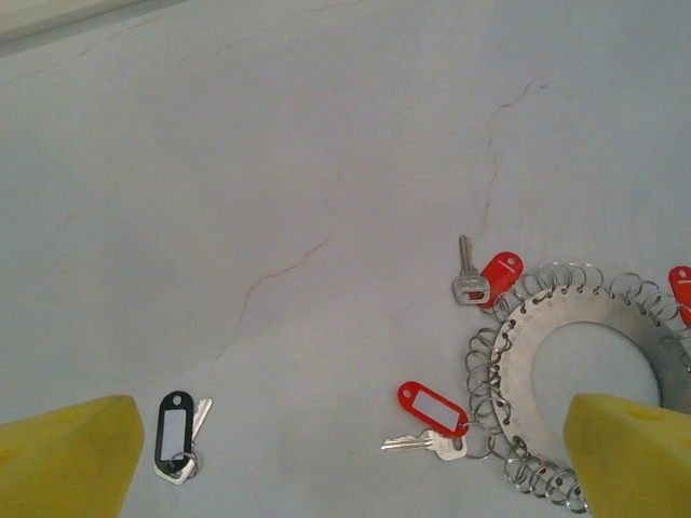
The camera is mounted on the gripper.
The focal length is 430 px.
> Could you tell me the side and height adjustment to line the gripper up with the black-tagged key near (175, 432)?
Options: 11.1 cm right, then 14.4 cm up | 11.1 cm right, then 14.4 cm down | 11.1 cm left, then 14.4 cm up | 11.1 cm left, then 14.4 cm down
11.1 cm left, then 14.4 cm down
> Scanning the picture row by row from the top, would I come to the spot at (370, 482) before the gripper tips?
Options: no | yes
no
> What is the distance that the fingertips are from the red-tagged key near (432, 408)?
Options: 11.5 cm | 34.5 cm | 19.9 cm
19.9 cm
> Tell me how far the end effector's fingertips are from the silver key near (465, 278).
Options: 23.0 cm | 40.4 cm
23.0 cm
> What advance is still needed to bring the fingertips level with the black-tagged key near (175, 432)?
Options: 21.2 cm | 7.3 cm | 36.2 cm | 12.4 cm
12.4 cm
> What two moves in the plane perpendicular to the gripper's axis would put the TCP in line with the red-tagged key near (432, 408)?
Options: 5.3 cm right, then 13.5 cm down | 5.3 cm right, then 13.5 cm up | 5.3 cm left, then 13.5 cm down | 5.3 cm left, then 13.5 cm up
5.3 cm right, then 13.5 cm down
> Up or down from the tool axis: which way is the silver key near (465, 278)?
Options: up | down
down
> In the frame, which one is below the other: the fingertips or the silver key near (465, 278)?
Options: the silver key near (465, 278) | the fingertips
the fingertips
